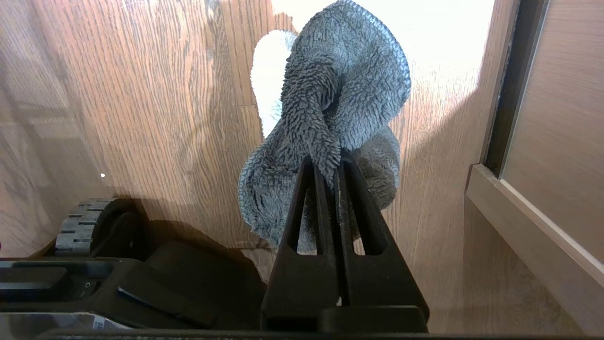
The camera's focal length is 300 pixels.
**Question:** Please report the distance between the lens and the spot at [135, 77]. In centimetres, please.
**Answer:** around 42.1 centimetres

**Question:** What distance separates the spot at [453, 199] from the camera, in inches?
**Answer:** around 19.7 inches

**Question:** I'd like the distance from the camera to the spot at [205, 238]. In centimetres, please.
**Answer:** around 54.9 centimetres

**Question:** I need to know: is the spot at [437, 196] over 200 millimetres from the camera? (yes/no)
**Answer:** yes

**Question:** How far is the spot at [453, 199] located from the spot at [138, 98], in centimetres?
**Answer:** around 51.5 centimetres

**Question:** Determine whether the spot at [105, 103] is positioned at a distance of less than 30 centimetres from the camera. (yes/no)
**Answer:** no

